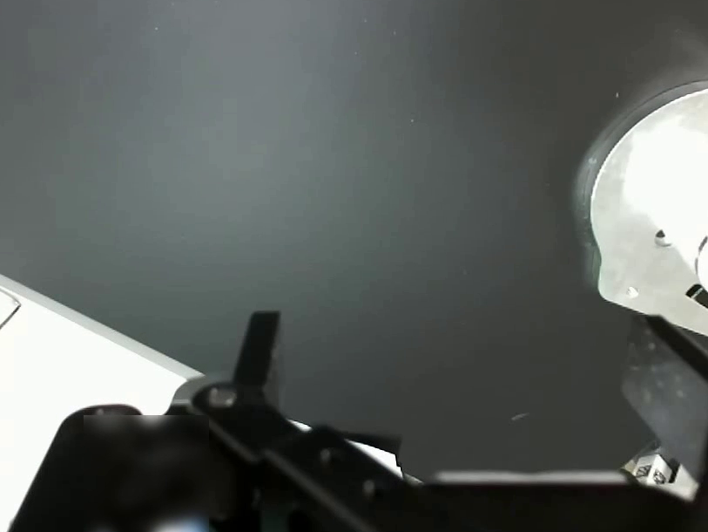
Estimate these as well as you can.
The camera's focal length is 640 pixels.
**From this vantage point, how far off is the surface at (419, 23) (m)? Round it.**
0.40 metres

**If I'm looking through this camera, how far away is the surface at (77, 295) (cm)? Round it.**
52 centimetres

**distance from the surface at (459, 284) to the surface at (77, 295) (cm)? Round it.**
31 centimetres

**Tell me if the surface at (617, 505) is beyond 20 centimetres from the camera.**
no

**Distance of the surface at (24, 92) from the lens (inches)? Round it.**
17 inches

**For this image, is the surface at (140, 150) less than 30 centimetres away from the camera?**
no

